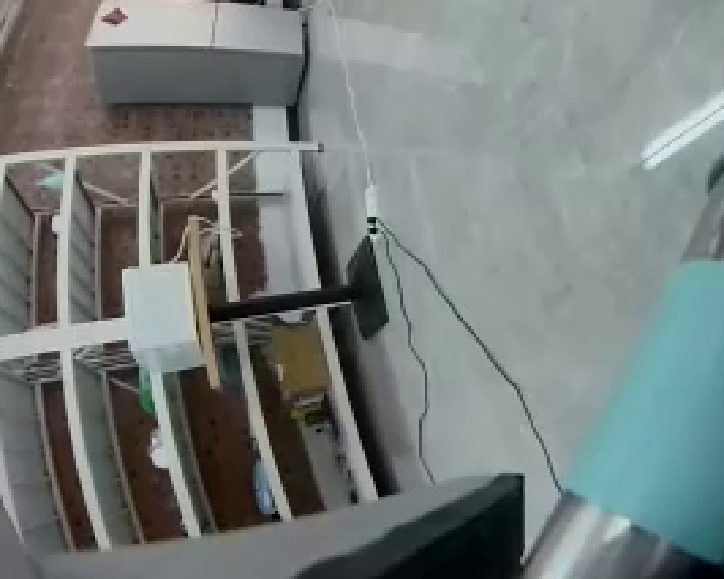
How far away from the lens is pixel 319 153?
259.4 cm

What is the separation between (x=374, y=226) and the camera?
1679 mm

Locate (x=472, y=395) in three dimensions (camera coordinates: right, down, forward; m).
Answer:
(0.293, 0.304, 1.120)

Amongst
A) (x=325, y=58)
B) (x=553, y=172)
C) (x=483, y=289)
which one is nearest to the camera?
(x=553, y=172)

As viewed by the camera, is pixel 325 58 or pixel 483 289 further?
pixel 325 58

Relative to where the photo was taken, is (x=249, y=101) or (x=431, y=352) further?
(x=249, y=101)

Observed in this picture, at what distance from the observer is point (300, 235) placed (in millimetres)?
2442

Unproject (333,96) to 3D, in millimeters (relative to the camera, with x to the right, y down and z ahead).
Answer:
(-206, -1015, 2205)

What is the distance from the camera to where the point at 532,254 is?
2.606ft

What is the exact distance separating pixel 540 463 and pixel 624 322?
465 millimetres

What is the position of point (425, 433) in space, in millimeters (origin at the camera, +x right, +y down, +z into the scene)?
(210, 539, 1506)

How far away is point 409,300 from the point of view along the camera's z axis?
4.750 feet

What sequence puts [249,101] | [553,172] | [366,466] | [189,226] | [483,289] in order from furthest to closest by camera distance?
[249,101]
[366,466]
[189,226]
[483,289]
[553,172]

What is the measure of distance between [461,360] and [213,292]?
4.861ft

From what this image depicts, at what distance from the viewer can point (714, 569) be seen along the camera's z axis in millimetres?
46

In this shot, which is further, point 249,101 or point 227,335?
point 249,101

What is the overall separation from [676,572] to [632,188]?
634 millimetres

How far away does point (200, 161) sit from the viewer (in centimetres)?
288.2

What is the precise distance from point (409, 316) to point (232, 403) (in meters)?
1.47

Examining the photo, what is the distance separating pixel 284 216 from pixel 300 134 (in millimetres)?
774

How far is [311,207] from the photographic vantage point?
2.96 m

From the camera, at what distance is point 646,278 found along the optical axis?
52.0 cm

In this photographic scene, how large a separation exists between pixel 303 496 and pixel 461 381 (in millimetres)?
1598
